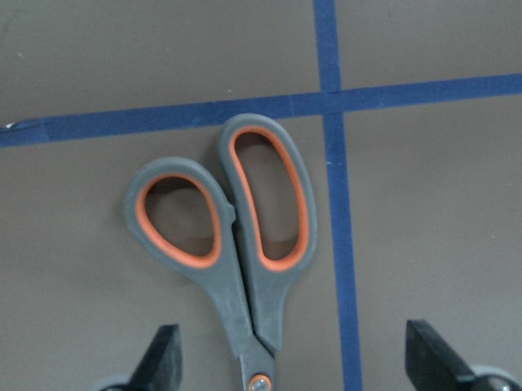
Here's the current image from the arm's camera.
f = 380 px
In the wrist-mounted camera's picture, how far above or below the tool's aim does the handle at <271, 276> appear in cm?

Nudge it 2.2 centimetres up.

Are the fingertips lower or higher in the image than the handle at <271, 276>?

In the image, the fingertips appear lower than the handle at <271, 276>.

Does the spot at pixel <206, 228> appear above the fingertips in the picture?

Yes.

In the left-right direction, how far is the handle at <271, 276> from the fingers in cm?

0.8 centimetres to the left.

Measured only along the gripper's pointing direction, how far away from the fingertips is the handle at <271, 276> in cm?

Roughly 0.9 centimetres.

